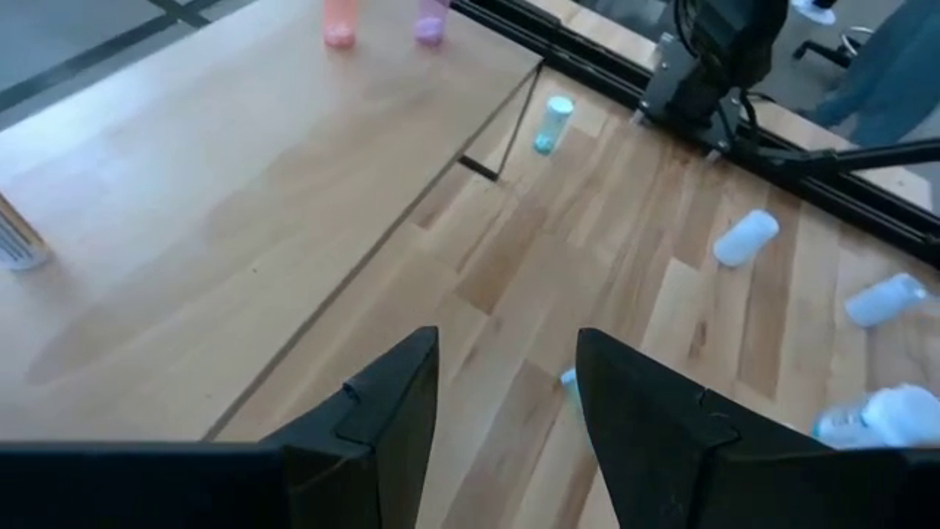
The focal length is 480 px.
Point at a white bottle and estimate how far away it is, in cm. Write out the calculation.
Location: (739, 244)
Endpoints: (720, 262), (770, 215)
Apparent size = sqrt((770 - 720)^2 + (262 - 215)^2) = 69 px
True size ≈ 7.0 cm
Distance = focal length * true size / apparent size = 480 * 7.0 / 69 = 48.7 cm
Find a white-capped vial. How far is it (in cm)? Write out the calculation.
Location: (560, 108)
Endpoints: (544, 153), (563, 97)
Apparent size = sqrt((563 - 544)^2 + (153 - 97)^2) = 59 px
True size ≈ 6.6 cm
Distance = focal length * true size / apparent size = 480 * 6.6 / 59 = 53.7 cm
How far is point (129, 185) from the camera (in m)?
0.248
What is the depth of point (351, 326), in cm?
38.9
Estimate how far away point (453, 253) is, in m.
0.448
